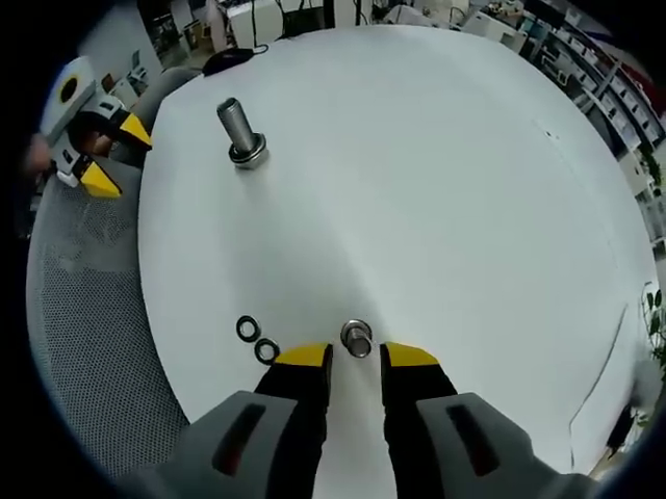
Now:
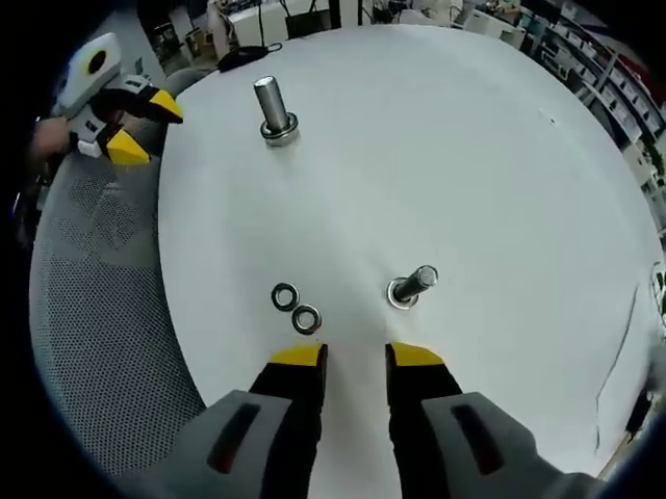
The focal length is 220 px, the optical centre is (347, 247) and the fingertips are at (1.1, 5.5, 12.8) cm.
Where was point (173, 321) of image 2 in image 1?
[152, 336]
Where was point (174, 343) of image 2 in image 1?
[154, 356]
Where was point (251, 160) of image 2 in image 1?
[222, 182]
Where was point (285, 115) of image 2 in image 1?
[253, 137]
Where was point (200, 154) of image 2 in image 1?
[176, 169]
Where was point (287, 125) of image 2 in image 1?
[255, 147]
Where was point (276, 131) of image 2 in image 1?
[244, 154]
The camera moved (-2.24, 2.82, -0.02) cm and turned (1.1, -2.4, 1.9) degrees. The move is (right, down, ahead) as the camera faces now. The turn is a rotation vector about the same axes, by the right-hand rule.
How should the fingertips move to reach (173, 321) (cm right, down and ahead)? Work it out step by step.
Match in image 1: (152, 336)
Lens distortion: too large to triangulate
Depth by eye ≈ 13.6 cm
Right of the camera ≈ -14.9 cm
Down from the camera ≈ 6.3 cm
Offset = (right, down, depth) − fingertips = (-14.9, 6.3, 13.6) − (1.1, 5.5, 12.8) = (-16.0, 0.8, 0.8) cm
Between the fingers? no
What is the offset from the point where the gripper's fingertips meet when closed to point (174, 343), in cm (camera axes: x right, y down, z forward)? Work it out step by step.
Match in image 1: (154, 356)
Lens distortion: too large to triangulate
Depth by eye ≈ 13.8 cm
Right of the camera ≈ -15.6 cm
Down from the camera ≈ 8.7 cm
Offset = (right, down, depth) − fingertips = (-15.6, 8.7, 13.8) − (1.1, 5.5, 12.8) = (-16.7, 3.2, 1.0) cm
Between the fingers? no
